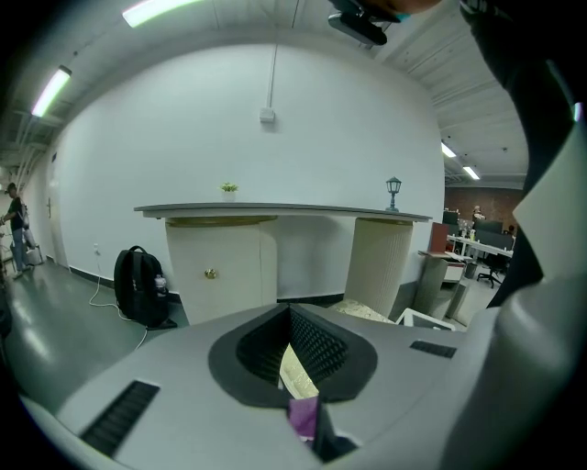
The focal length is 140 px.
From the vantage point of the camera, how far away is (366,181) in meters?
0.903

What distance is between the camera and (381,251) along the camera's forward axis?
0.526 meters

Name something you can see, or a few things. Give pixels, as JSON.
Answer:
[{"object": "black backpack", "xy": [138, 285]}]

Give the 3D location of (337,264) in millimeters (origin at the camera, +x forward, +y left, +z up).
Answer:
(995, -354, -223)

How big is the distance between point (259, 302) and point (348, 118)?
1.242m

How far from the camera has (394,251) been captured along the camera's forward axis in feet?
1.652

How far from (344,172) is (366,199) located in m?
0.263

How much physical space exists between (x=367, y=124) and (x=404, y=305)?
176.6 cm

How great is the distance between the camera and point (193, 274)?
30.5 cm

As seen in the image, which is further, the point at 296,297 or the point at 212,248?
the point at 296,297

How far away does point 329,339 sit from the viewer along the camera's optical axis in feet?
0.210

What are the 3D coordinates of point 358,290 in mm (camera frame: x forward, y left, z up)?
(633, -341, -281)

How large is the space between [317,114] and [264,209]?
3.055 feet

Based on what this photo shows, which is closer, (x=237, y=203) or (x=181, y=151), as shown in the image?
(x=237, y=203)

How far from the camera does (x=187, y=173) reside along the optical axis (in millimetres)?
707

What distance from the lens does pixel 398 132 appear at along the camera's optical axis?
33.80 inches

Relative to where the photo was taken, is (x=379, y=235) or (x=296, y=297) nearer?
(x=379, y=235)

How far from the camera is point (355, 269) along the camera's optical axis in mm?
654
